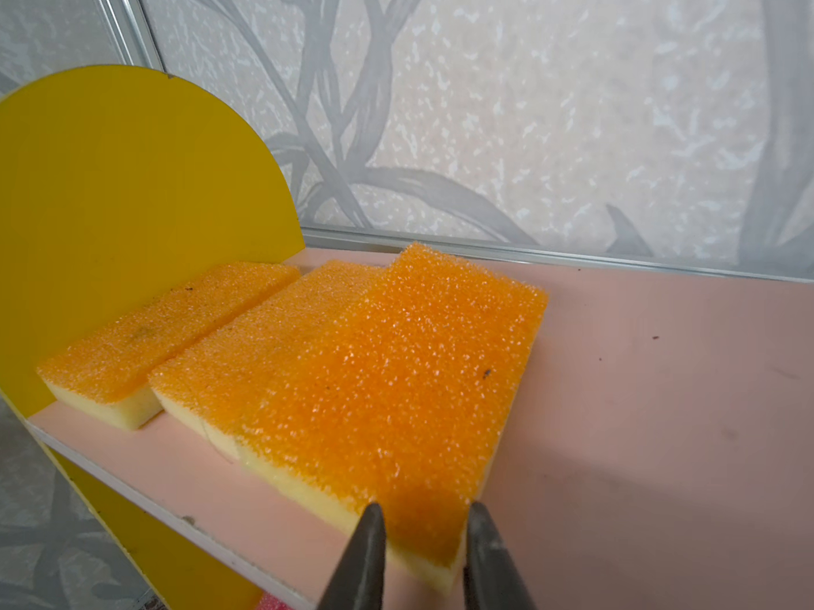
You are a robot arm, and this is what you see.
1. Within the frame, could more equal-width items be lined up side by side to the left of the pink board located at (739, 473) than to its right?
yes
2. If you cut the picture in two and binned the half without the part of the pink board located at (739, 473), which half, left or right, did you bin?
left
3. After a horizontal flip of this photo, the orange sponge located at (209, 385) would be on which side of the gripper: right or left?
right
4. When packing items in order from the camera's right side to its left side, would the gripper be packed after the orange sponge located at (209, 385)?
no
